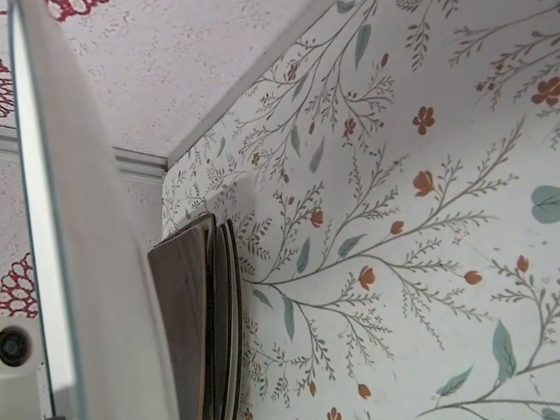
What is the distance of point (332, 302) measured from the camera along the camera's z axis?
15.33 inches

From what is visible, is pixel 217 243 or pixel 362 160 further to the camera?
pixel 217 243

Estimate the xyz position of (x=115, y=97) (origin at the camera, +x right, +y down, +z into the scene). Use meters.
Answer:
(-0.233, -0.149, 0.628)

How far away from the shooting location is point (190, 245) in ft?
1.67

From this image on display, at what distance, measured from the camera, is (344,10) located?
1.388ft

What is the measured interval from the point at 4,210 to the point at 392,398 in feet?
2.04

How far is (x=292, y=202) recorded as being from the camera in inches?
17.73

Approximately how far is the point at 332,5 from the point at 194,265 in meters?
0.27

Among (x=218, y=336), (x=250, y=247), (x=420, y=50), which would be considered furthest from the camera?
(x=250, y=247)

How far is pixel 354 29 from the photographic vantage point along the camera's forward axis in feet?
1.34

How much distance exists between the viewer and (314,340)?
0.40 m

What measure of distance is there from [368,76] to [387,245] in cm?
12.5

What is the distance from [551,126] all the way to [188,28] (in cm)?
37.1

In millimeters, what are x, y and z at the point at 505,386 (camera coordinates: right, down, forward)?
(111, 86, 275)

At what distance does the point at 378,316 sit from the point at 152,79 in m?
0.41

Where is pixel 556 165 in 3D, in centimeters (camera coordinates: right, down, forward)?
(13.0, -2.0, 27.1)

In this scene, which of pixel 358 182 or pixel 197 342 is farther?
pixel 197 342

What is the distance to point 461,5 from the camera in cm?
32.9

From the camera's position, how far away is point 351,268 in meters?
0.38

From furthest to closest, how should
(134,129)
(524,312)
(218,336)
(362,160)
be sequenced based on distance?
(134,129)
(218,336)
(362,160)
(524,312)

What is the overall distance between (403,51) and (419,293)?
0.16 meters

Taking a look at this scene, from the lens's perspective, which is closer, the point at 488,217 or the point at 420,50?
the point at 488,217

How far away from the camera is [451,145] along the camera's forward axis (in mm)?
322
